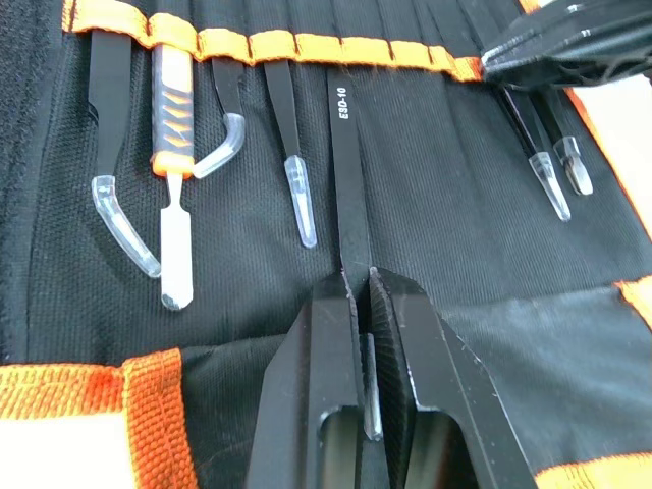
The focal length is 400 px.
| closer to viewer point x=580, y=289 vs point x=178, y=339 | point x=178, y=339 |
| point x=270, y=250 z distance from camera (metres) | 0.10 |
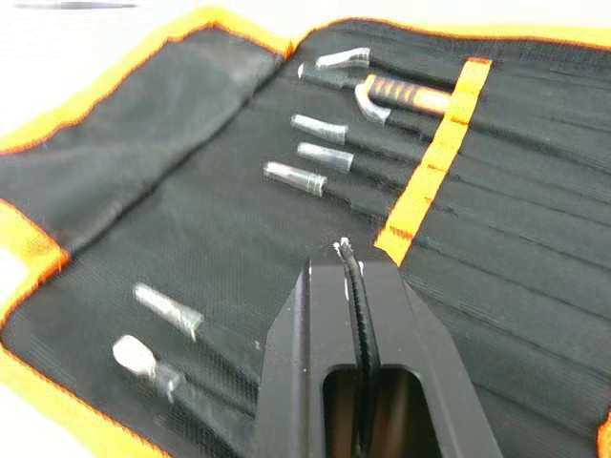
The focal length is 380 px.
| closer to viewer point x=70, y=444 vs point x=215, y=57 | point x=70, y=444 |
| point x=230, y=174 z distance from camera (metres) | 0.14 |
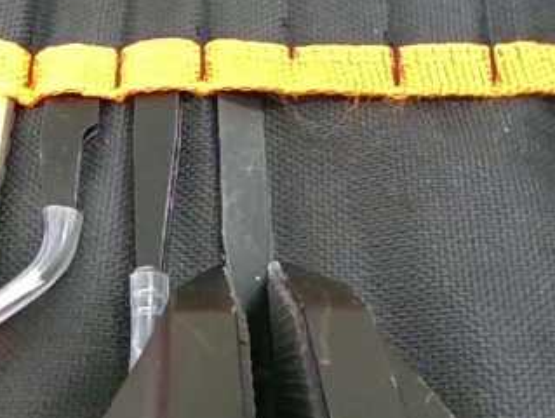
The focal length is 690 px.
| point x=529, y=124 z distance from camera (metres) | 0.12 |
